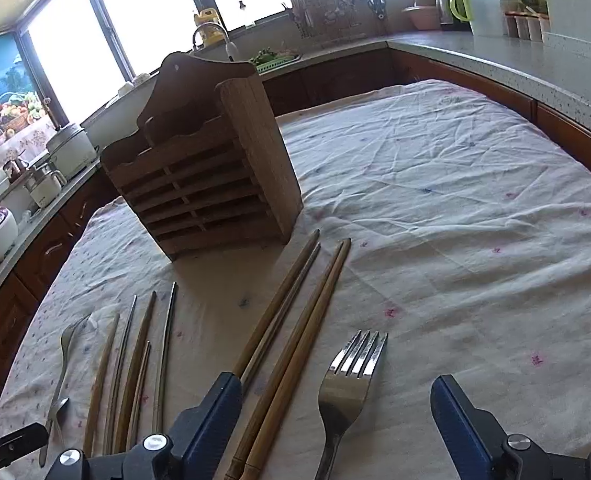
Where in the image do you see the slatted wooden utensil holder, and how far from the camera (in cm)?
(207,179), 24.9 cm

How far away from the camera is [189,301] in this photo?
257mm

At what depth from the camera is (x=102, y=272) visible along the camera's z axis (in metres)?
0.386

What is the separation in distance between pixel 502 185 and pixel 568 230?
74mm

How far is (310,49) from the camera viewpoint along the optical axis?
1.436 metres

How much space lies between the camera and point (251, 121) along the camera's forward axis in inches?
9.19

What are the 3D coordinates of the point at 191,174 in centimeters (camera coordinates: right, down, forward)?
(-8.4, -5.5, 24.8)

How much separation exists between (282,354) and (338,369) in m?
0.043

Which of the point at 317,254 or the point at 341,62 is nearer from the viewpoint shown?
the point at 317,254

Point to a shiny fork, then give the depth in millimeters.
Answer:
(352, 389), 134 millimeters

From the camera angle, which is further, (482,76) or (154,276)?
(482,76)

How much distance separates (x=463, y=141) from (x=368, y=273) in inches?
8.36

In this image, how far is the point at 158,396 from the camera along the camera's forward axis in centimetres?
18.6

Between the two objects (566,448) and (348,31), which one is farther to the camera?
(348,31)

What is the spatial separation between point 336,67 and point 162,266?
110.8cm

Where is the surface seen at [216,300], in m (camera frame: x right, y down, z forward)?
(-0.063, 0.046, 0.246)

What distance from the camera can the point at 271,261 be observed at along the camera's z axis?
0.841 feet

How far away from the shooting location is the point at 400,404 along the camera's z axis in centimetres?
13.2

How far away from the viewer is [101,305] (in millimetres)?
320
